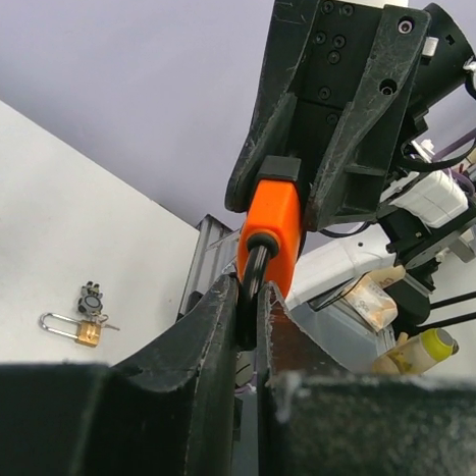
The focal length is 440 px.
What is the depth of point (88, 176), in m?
0.739
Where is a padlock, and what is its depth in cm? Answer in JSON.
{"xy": [87, 337], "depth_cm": 55.2}
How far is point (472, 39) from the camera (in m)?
0.716
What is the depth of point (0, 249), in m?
0.555
